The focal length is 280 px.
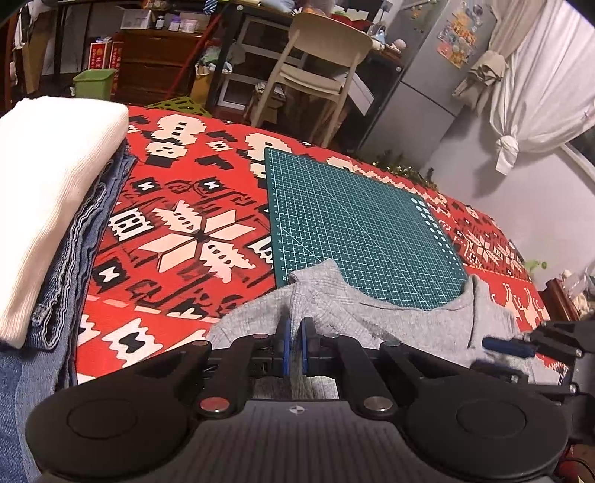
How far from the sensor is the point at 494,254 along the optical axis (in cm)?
46.2

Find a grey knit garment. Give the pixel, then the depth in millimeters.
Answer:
(376,308), 227 millimeters

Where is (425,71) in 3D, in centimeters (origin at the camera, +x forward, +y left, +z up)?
(119.5, -72.6, 107.1)

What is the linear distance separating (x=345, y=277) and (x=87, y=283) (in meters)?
0.216

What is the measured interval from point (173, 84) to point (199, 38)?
0.300 meters

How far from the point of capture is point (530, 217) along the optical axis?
1.044 m

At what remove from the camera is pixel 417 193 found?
477 millimetres

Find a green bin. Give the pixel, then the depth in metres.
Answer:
(93,84), 0.937 metres

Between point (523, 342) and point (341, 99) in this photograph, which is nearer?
point (523, 342)

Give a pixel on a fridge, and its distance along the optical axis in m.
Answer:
(427, 86), 1.266 m

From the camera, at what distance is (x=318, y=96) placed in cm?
108.7

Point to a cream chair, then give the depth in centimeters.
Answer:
(316, 67), 145.1 centimeters

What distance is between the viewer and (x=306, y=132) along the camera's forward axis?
1516 millimetres

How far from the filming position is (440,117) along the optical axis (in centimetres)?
144.0

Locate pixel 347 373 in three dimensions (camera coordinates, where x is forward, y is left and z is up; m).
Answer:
(0.076, -0.014, -0.034)

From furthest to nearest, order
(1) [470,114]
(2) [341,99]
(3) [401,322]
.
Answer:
(1) [470,114]
(2) [341,99]
(3) [401,322]

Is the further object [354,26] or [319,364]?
[354,26]

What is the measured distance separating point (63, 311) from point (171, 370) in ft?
0.331

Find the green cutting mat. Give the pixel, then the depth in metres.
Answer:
[364,230], 0.318 metres

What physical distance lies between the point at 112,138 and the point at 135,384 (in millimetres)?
206

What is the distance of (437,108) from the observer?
138.4 centimetres

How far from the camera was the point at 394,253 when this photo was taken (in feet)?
1.030

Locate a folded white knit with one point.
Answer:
(48,193)
